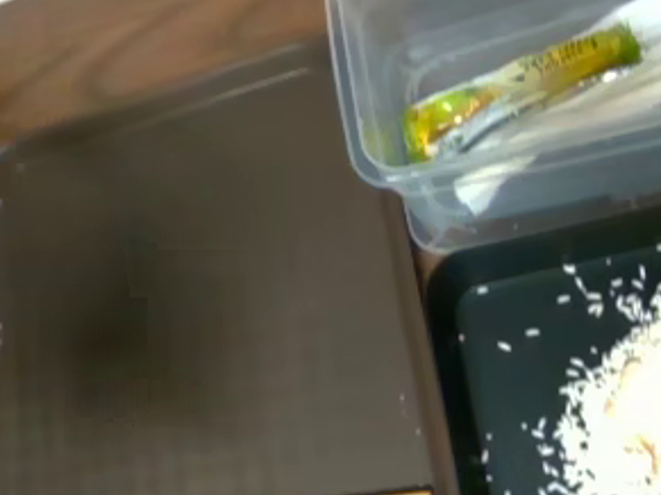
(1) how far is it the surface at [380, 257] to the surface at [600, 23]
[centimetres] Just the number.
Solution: 17.9
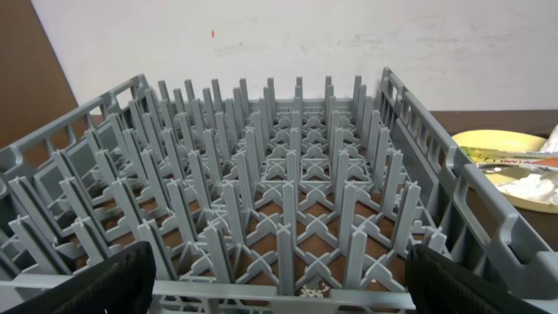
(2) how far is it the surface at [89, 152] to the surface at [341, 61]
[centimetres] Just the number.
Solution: 45.9
